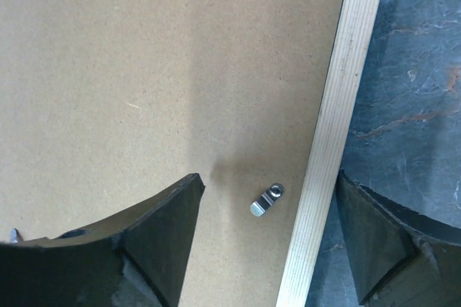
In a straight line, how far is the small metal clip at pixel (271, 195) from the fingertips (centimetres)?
Something like 1.2 centimetres.
